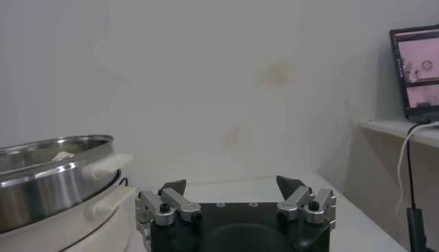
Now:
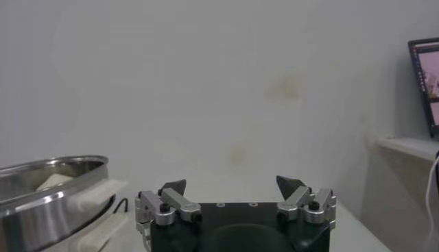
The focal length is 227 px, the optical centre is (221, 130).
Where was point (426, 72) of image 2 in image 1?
[405, 59]
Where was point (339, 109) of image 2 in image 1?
[325, 93]
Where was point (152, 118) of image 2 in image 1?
[149, 101]
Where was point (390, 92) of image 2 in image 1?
[372, 78]
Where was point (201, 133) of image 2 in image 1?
[196, 116]
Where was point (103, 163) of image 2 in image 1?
[108, 141]
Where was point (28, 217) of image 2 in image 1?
[45, 183]
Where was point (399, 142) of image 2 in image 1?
[378, 123]
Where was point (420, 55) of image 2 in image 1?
[400, 44]
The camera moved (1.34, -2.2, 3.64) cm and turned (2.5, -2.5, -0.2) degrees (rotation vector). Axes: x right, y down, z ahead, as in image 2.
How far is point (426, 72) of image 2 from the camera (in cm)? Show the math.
Match in image 1: (405, 59)
Lens distortion: small
Corrected for the turn = (405, 59) rotated by (-2.5, 2.5, 0.2) degrees = (420, 68)
Parallax in x = 420 − 426 = -6 px, too small to triangulate
Depth by eye ≈ 59.4 cm
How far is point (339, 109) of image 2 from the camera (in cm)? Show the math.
Match in image 1: (325, 93)
Lens distortion: small
Corrected for the turn = (325, 93) rotated by (-2.5, 2.5, 0.2) degrees = (337, 103)
Parallax in y = 103 − 109 = -6 px, too small to triangulate
Depth by eye ≈ 65.5 cm
